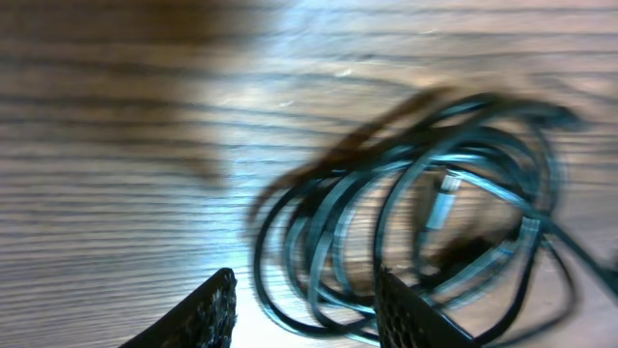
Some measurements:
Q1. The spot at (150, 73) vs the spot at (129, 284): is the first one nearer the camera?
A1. yes

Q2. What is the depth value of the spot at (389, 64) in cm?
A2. approx. 10.0 cm

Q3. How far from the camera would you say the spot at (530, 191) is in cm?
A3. approx. 14.2 cm

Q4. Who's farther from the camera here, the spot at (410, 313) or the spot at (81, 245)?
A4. the spot at (81, 245)

